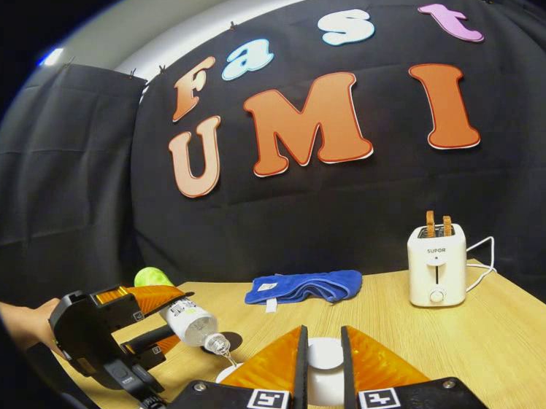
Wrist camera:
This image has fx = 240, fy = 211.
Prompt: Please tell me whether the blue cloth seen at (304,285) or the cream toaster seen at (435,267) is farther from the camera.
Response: blue cloth

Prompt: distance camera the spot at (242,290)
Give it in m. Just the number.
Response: 0.676

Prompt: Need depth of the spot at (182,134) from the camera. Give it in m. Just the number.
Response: 0.848

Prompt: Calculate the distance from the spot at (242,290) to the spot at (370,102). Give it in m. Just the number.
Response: 0.710

